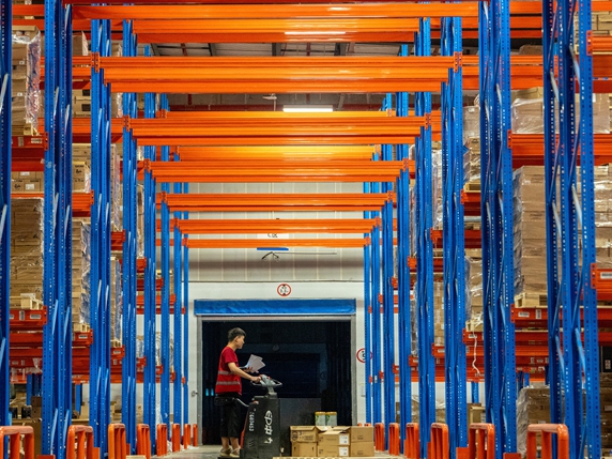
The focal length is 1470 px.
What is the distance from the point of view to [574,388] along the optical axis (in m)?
12.4

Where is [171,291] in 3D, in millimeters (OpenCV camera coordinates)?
(-3040, 1404, 33325)

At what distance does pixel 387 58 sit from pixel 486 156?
333 centimetres

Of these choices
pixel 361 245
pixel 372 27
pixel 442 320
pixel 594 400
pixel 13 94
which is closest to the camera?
pixel 594 400

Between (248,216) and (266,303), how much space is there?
287 cm

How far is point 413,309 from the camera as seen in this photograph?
31.1 meters

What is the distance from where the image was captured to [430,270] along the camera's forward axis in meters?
23.3

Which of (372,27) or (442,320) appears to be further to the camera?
(442,320)

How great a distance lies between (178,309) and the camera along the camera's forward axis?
34586 mm

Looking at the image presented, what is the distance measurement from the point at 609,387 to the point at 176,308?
19.0 meters

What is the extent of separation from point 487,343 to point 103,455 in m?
6.15

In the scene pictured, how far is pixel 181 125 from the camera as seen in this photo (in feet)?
71.6

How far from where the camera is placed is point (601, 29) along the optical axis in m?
18.7

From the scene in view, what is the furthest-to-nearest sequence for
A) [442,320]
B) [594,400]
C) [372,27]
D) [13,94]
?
[442,320]
[372,27]
[13,94]
[594,400]

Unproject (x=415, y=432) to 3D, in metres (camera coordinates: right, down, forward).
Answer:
(2.02, 3.74, 27.27)

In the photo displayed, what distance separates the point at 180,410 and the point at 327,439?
15.9m

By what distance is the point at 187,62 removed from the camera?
19228mm

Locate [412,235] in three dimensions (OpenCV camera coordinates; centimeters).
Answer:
(196, 12, 2713)

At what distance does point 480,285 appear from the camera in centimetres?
2078

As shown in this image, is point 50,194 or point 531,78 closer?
point 50,194

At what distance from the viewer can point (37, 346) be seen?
18.7 m

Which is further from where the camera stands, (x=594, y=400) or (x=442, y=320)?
(x=442, y=320)

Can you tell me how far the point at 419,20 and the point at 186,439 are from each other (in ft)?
58.8
